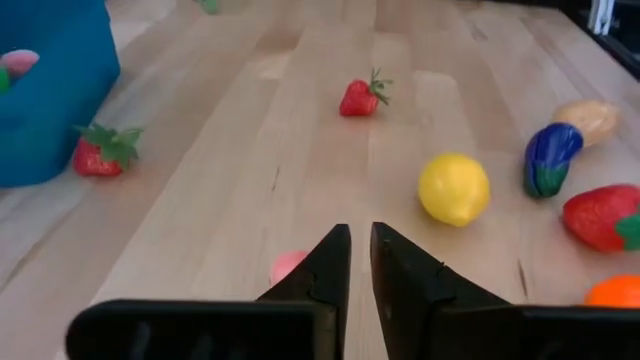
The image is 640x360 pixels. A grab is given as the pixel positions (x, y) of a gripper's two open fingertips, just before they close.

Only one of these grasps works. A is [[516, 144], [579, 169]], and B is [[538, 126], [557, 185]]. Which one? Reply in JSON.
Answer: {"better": "A", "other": "finger_hits_object"}

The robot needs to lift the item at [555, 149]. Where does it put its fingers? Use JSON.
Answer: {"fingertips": [[507, 149], [577, 182]]}

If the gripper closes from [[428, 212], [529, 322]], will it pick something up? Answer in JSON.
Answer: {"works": false, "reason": "finger_hits_object"}

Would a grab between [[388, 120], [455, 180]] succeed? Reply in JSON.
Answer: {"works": false, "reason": "finger_hits_object"}

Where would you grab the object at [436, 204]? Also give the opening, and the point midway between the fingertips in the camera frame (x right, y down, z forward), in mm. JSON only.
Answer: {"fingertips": [[410, 163], [493, 245]], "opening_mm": 79, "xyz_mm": [84, 12, 218]}

